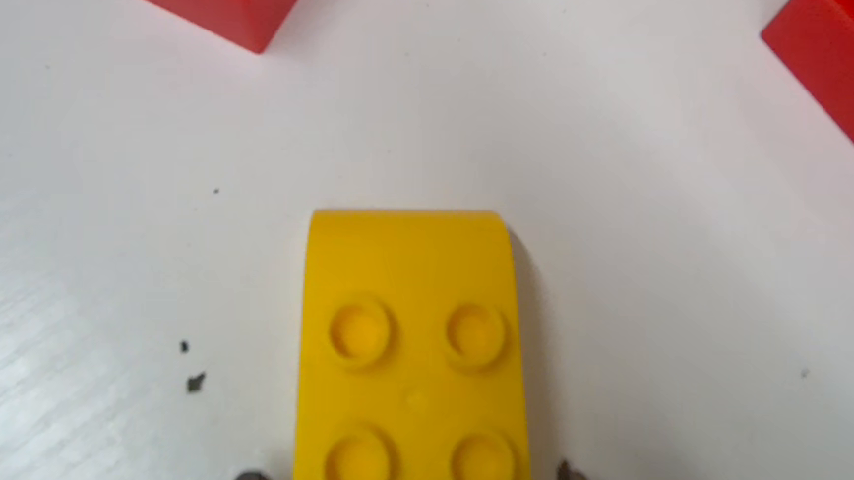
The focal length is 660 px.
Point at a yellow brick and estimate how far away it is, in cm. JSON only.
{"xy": [413, 381], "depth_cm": 9.0}
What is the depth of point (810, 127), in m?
0.139
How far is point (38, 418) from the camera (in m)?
0.104
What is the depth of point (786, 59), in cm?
14.4
